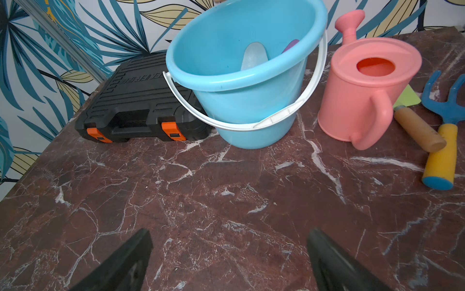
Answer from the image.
(1) Determine whether the gripper is lined up with the blue bucket at (251,121) to a tolerance of 2 inches. Reply YES or NO.
Solution: YES
(2) how to center the jaws on the pale blue trowel at (254,57)? left or right, up or down, how much
In inches, please.
Solution: right: 1.9, up: 3.4
(3) distance from fingertips to the black case at (136,101)? In inches, please.
Solution: 16.0
(4) where's the pink watering can at (359,101) from the tool tip, lateral vertical and depth
In inches, please.
Solution: right: 6.9, up: 1.5, forward: 6.3
(5) How far forward of the tool tip is the pale blue trowel at (254,57), along the tool axis? In inches, please.
Solution: 11.8
(6) In a straight line, how far is the green trowel at (417,130) from the fingertips? In inches, please.
Solution: 12.6
